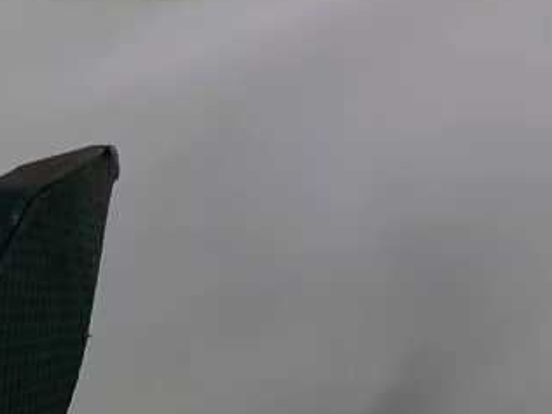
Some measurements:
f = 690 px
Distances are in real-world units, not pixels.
Question: How far do you reckon the point at column 35, row 299 is from the point at column 413, row 358?
Answer: about 108mm

Question: Would the point at column 28, row 304 be farther from the viewpoint than the point at column 423, row 358?
Answer: no

Question: Compute the depth of the point at column 35, row 299 in camera coordinates.
Answer: about 73mm

Question: Which is nearer to us in this shot, the point at column 413, row 358 or the point at column 62, row 175?
Answer: the point at column 62, row 175

Question: I'm wondering how far the point at column 28, row 304 is from the point at column 423, row 358.
Answer: about 110mm

